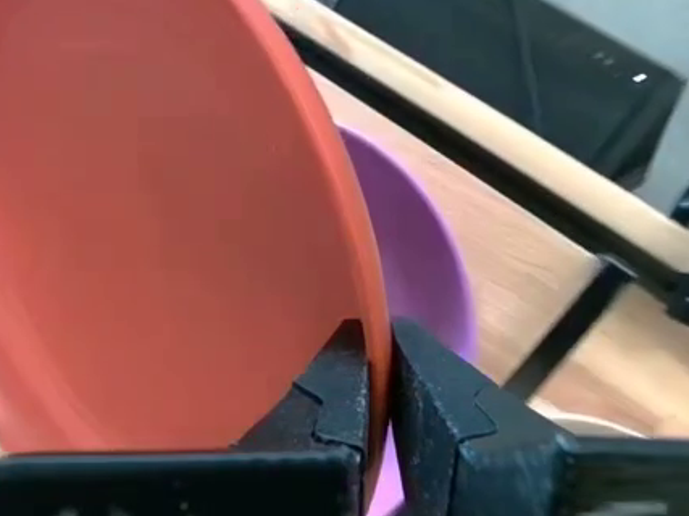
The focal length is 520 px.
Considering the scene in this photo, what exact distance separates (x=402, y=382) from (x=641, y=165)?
0.71m

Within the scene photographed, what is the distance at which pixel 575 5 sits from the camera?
3.635 ft

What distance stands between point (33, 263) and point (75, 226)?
27 millimetres

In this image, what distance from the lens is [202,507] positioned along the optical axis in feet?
0.12

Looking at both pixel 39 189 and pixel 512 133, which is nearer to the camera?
pixel 39 189

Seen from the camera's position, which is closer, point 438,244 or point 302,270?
point 302,270

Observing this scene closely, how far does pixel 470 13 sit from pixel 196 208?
68.3 cm

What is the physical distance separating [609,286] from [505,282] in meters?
0.05

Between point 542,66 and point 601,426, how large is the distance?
49.4 cm

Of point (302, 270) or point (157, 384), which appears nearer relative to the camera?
point (302, 270)

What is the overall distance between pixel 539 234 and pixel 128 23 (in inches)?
6.83

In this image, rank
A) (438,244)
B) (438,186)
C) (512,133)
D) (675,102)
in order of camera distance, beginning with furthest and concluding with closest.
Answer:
1. (675,102)
2. (512,133)
3. (438,186)
4. (438,244)

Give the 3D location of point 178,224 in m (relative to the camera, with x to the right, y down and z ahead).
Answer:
(-0.045, -0.009, 0.140)

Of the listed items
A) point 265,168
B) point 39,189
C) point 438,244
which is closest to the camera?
point 265,168

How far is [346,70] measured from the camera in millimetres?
392

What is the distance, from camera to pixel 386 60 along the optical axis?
384mm

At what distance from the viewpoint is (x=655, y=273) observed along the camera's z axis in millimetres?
327

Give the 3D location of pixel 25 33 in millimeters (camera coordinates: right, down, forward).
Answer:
(-90, -63, 142)

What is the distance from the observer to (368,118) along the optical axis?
0.24 metres

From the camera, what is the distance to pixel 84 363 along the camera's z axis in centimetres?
17.3

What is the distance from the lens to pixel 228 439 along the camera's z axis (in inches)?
5.70

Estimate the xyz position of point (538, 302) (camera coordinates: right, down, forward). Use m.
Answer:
(0.081, 0.019, 0.223)

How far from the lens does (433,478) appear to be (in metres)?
0.07
